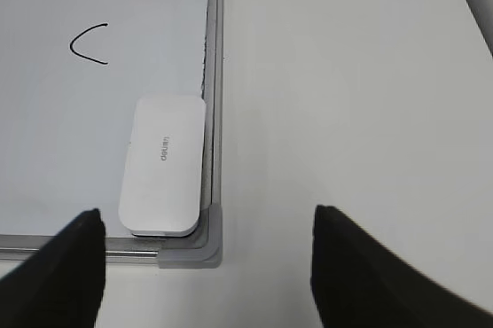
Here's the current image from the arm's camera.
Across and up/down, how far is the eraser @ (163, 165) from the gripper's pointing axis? Left 3.2 centimetres, down 9.1 centimetres
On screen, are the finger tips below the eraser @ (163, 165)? Yes
